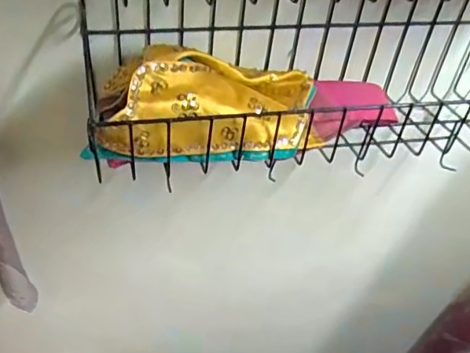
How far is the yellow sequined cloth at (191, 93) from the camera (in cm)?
36.1
